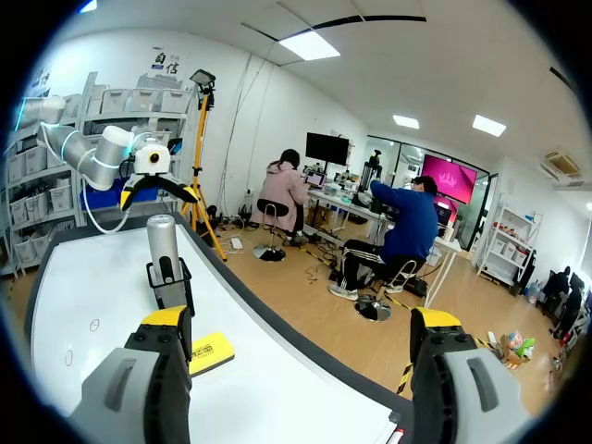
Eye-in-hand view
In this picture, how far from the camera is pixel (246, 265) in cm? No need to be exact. about 187 cm
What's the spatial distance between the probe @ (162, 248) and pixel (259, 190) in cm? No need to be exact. about 298 cm
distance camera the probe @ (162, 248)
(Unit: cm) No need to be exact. about 26 cm
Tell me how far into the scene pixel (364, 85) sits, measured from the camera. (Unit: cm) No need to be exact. about 262 cm
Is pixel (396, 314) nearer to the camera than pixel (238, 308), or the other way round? pixel (238, 308)
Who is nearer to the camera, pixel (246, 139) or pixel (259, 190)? pixel (246, 139)
